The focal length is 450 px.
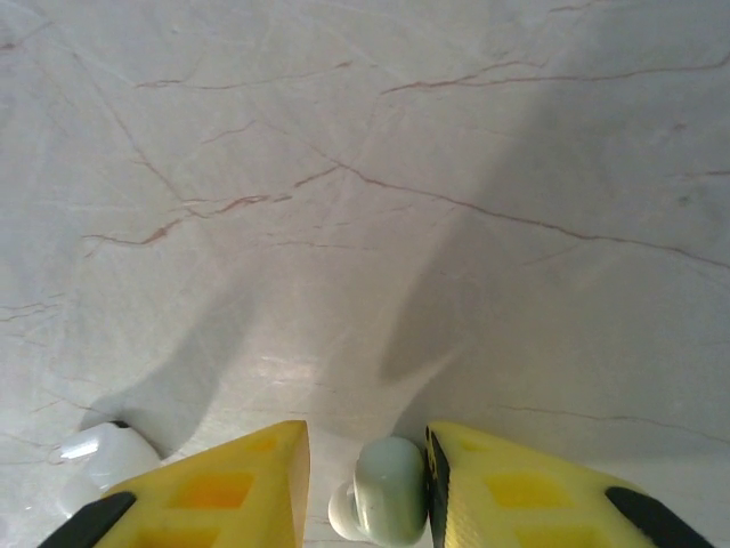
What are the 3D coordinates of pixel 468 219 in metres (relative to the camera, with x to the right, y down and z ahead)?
(0.019, -0.010, 0.079)

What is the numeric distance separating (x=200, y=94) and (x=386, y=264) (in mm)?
50

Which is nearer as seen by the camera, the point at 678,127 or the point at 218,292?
the point at 678,127

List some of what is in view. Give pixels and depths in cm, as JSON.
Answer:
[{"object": "pale marbled tabletop", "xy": [342, 171], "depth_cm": 8.4}, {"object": "tiny glossy pale-mint earbud", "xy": [386, 493], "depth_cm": 8.6}]

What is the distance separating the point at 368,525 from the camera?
90 millimetres

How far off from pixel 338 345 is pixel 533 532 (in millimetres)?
49

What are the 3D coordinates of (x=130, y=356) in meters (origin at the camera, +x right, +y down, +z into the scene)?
(-0.058, 0.021, 0.114)

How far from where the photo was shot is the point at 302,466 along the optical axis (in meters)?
0.086

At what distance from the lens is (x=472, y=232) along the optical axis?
79mm

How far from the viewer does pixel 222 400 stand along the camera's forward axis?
108 mm

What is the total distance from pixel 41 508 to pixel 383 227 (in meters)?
0.149

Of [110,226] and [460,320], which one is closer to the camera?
[460,320]

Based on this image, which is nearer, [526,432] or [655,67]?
[655,67]

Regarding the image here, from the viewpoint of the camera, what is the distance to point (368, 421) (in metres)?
0.096

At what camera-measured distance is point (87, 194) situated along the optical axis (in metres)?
0.104

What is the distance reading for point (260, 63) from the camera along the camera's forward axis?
0.273 ft

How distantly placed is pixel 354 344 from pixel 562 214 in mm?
46

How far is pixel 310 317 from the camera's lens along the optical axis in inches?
3.70
